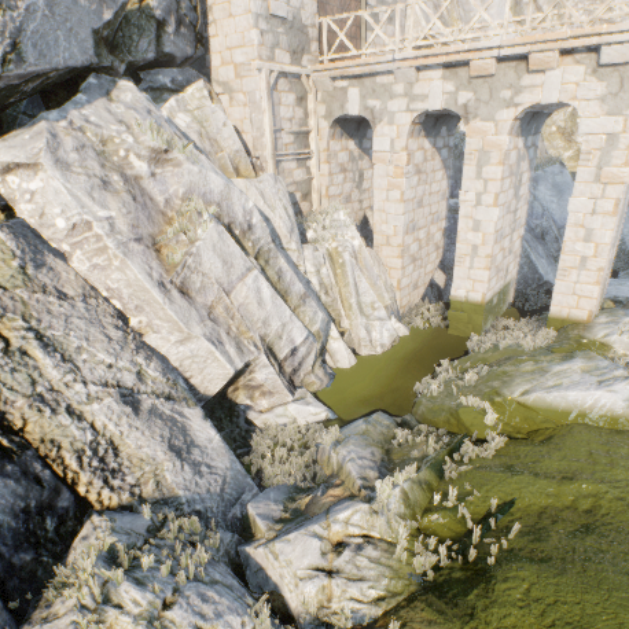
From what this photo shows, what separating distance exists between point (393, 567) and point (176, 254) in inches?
287

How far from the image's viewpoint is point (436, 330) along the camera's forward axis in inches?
603

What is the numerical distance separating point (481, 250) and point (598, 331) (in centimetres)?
398

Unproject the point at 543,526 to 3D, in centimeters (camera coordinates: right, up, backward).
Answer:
(358, -333, -650)

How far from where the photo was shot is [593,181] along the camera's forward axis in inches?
440

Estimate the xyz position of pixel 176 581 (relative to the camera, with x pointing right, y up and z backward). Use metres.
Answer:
(-1.81, -3.54, -5.63)

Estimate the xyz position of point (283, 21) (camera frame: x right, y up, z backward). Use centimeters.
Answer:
(-88, 867, -1383)

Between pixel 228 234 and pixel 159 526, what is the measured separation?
6145 millimetres

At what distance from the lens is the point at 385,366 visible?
13312 millimetres

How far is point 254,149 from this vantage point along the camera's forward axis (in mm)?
14409

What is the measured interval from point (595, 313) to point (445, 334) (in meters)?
4.49

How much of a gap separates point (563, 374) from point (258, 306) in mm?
7091

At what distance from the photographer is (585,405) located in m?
8.33

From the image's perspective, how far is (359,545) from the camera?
6.54 meters

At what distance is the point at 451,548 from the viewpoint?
6.52 m

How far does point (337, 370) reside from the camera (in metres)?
13.2

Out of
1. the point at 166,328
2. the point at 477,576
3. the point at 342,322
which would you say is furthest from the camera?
the point at 342,322

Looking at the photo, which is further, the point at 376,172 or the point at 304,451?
the point at 376,172

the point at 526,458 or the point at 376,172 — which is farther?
the point at 376,172

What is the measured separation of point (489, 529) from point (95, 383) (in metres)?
7.12

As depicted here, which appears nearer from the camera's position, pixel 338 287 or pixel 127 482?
pixel 127 482

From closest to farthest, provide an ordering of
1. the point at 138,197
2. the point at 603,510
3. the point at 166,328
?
1. the point at 603,510
2. the point at 166,328
3. the point at 138,197

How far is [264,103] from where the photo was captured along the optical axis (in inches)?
537
